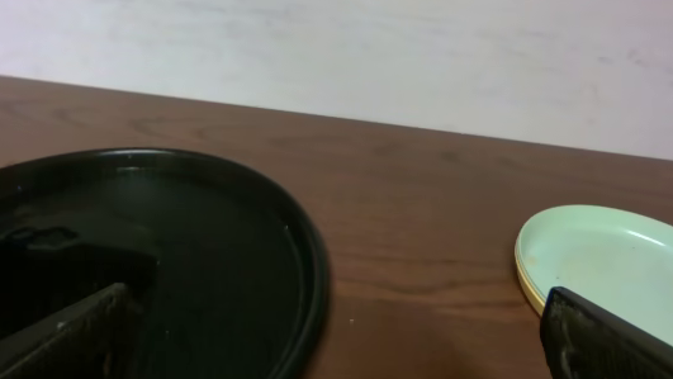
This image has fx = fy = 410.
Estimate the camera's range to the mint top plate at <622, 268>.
The mint top plate at <622, 268> appears at a camera distance of 36.9 cm.

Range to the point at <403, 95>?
In camera coordinates, the point at <403, 95> has a depth of 57.8 cm.

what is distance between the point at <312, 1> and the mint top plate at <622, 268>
The segment joining the point at <312, 1> and the mint top plate at <622, 268> has a length of 45.5 cm.

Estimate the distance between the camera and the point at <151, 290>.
The camera is separated from the point at <151, 290> by 31.1 cm.

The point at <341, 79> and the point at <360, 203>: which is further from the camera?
Of the two, the point at <341, 79> and the point at <360, 203>, the farther is the point at <341, 79>.

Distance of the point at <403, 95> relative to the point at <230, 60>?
Going straight from the point at <230, 60> to the point at <403, 95> covers 25.3 cm.

